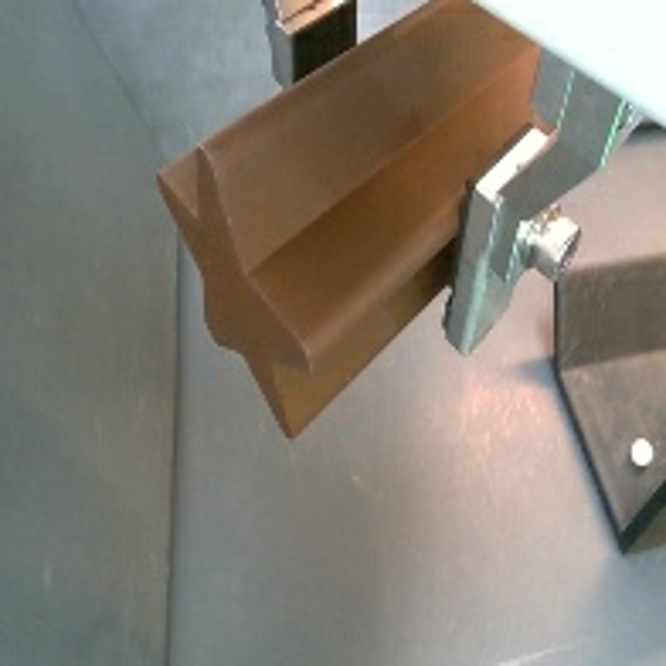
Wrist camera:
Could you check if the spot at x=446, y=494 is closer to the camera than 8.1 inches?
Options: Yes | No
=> No
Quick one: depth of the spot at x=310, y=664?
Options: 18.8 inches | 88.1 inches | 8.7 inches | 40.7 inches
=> 8.7 inches
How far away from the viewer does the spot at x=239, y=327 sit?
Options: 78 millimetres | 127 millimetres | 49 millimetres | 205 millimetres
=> 127 millimetres
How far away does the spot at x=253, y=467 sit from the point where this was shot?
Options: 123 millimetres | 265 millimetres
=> 265 millimetres
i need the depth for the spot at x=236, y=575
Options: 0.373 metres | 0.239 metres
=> 0.239 metres
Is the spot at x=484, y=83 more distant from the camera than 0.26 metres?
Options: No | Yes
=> No
